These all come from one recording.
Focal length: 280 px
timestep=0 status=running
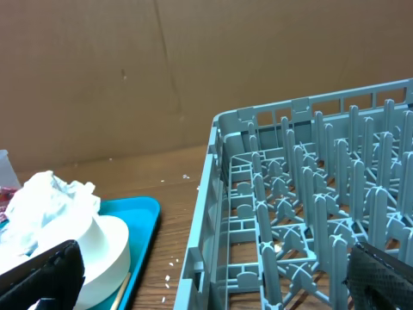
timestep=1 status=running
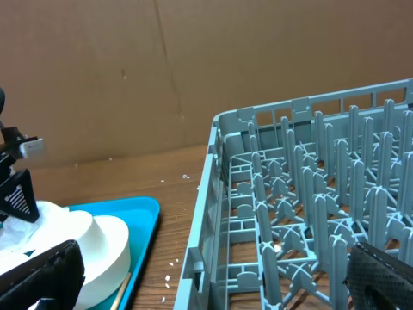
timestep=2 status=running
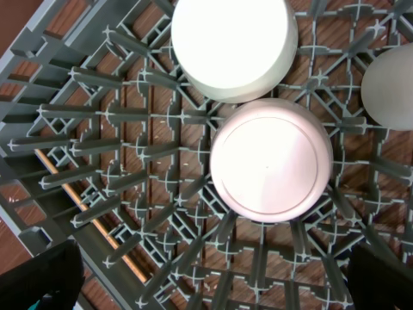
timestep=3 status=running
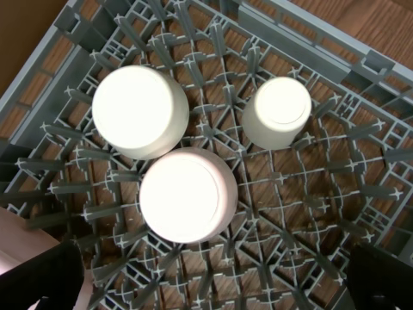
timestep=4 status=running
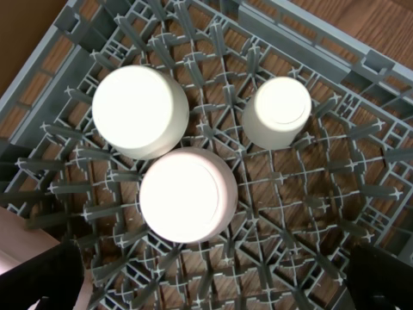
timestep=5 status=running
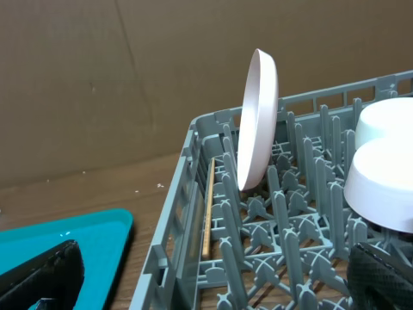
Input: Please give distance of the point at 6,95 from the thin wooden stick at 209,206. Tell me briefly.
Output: 52.2 centimeters
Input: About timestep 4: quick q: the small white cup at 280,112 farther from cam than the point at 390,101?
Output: No.
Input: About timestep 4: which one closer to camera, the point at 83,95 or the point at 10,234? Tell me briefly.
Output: The closer one is the point at 10,234.
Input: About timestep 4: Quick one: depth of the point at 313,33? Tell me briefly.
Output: 32.5 centimeters from the camera.
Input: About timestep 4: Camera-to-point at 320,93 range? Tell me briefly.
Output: About 38.3 centimeters.
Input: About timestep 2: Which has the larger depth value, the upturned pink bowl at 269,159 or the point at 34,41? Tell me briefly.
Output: It's the point at 34,41.
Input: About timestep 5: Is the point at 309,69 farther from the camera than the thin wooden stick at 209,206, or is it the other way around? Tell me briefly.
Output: Looks like the point at 309,69.
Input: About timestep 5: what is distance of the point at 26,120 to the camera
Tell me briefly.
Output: Depth: 62.9 centimeters.
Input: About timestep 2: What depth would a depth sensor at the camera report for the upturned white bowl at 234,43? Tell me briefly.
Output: That's 22.7 centimeters.
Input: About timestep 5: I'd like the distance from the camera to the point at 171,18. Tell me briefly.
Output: About 52.4 centimeters.
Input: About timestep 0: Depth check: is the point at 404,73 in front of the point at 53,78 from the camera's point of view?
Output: Yes.
